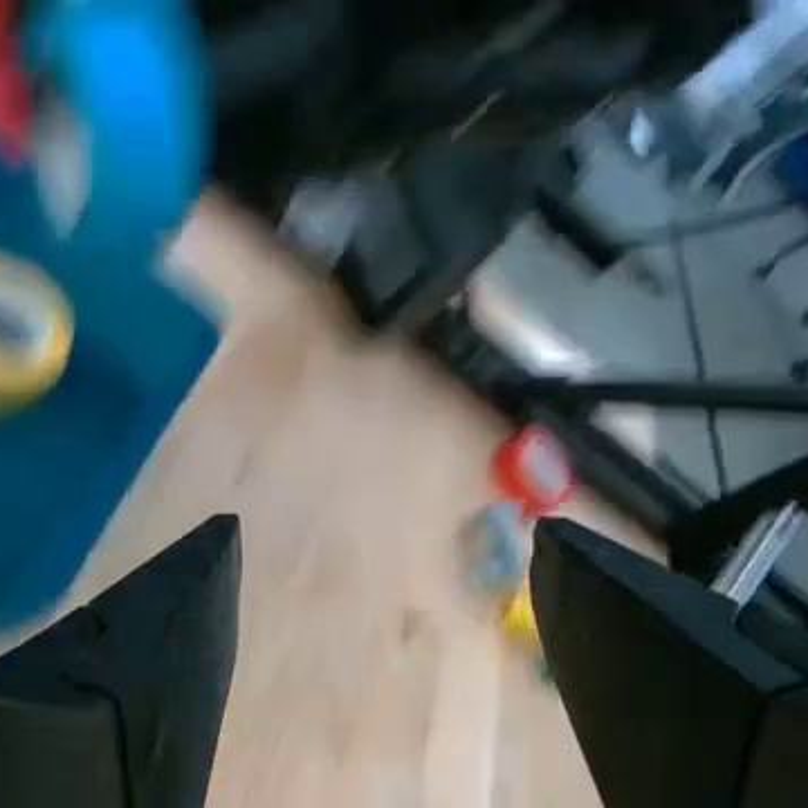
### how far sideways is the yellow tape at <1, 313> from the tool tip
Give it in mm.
154 mm to the left

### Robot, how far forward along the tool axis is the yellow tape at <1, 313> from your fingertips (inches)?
9.1 in

